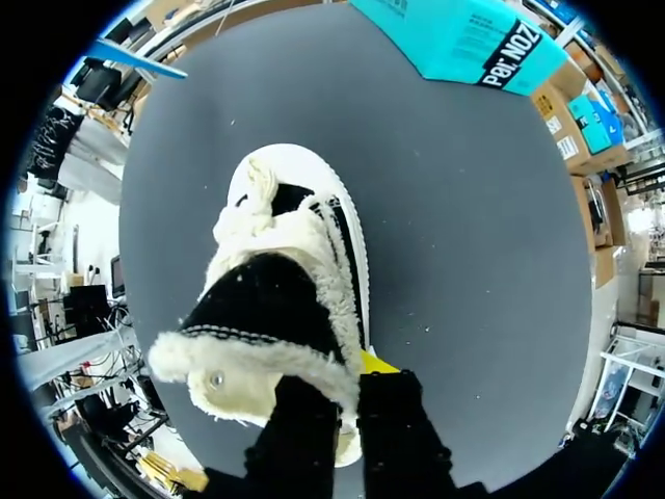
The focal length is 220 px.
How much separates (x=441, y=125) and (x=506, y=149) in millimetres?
93

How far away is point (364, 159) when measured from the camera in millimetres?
182

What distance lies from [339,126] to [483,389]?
1.036ft

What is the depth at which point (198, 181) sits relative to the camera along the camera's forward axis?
0.181 m

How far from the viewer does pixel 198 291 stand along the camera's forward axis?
0.179m

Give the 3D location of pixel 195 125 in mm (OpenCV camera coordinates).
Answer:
(-190, -178, 183)

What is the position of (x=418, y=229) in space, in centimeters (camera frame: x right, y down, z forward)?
(6.2, -3.2, 18.0)

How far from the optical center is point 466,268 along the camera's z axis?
180 millimetres

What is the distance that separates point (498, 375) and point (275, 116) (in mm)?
372

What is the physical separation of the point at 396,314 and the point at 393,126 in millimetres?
181

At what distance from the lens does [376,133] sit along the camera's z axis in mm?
182

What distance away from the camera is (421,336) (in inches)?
7.04

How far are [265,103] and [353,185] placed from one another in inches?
5.88

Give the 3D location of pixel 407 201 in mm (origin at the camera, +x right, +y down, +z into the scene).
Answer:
(54, -57, 181)

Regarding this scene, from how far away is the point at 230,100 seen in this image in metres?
0.183

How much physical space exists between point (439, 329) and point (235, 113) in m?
0.315

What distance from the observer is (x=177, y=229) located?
0.180 m

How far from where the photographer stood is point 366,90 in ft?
0.602
